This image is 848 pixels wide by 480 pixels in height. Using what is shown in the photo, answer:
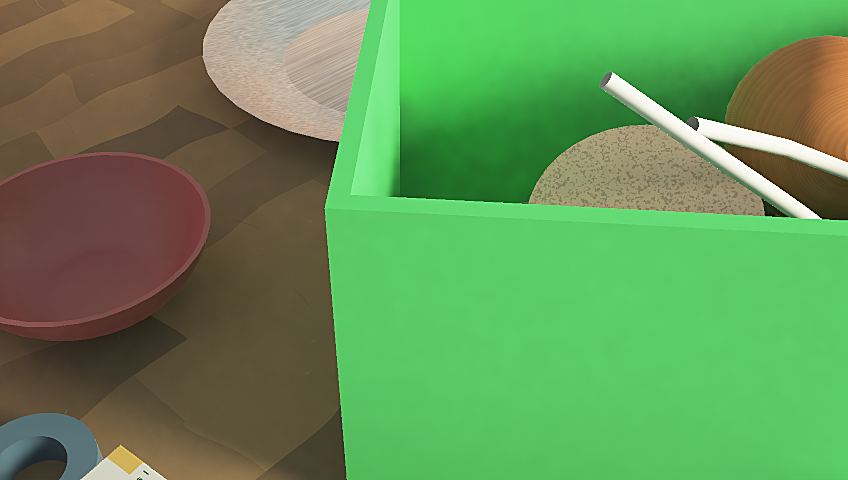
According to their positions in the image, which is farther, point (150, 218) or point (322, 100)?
point (322, 100)

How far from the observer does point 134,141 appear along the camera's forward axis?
1.896 ft

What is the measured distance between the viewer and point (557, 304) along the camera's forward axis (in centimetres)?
29.4

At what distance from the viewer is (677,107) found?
46.4 centimetres

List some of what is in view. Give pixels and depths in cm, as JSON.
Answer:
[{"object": "bowl", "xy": [96, 243], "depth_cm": 49.9}]

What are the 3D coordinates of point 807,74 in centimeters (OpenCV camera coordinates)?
(16.0, -6.9, 36.3)

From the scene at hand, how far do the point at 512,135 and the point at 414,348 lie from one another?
0.202 metres

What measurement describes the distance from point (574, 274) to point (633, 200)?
100 millimetres

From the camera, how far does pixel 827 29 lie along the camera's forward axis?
42.9 cm

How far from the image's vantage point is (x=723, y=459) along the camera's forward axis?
349 mm

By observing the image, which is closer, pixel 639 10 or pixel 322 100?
pixel 639 10

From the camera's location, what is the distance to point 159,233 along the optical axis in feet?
1.631

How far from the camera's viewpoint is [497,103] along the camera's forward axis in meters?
0.470

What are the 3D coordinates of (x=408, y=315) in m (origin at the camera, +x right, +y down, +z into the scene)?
(-0.005, 0.026, 0.303)

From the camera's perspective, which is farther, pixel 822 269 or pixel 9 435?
pixel 9 435

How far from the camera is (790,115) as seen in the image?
36.3 cm

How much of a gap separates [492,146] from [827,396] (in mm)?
231

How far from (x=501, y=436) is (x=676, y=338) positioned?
0.085 meters
